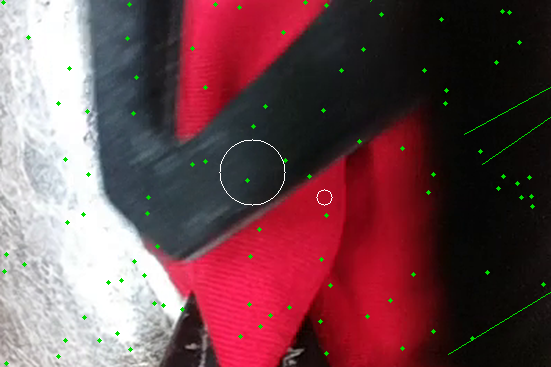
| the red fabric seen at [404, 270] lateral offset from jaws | 0.034 m right. |
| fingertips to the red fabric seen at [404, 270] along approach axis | 0.013 m. |
